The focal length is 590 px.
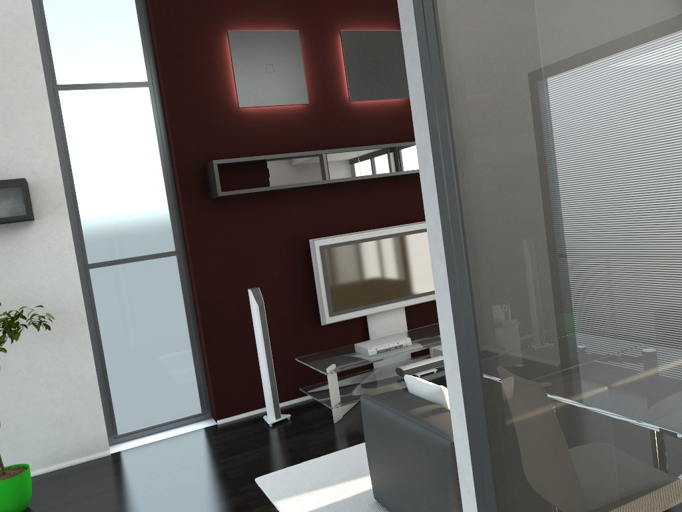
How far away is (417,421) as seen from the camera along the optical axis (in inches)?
113

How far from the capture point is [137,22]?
514 cm

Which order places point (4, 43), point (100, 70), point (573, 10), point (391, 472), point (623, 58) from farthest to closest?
point (100, 70) > point (4, 43) > point (391, 472) > point (573, 10) > point (623, 58)

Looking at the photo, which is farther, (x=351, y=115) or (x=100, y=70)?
(x=351, y=115)

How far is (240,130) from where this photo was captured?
5.31 meters

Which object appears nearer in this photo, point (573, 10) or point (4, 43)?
point (573, 10)

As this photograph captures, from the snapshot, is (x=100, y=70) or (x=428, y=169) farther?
(x=100, y=70)

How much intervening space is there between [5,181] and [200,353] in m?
2.13

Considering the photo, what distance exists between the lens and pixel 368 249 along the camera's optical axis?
5645mm

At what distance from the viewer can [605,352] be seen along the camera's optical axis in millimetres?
802

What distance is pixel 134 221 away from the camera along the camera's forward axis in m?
5.15

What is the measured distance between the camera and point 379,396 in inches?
130

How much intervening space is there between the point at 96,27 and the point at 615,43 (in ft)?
17.1

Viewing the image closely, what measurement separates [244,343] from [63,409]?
155cm

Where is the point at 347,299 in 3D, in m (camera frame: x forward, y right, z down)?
(5.56, 0.06, 0.40)

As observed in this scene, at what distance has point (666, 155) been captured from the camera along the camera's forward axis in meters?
0.68

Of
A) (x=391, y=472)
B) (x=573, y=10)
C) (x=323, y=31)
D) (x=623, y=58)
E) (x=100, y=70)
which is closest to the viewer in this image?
(x=623, y=58)

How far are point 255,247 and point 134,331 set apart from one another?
128 cm

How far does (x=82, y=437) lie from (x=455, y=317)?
4566mm

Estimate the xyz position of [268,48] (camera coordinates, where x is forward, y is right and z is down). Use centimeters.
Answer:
(536, -66, -188)

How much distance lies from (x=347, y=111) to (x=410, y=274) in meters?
1.71

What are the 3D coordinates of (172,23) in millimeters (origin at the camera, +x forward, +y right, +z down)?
(5059, -1440, -1994)

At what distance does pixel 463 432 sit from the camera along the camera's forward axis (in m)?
1.14
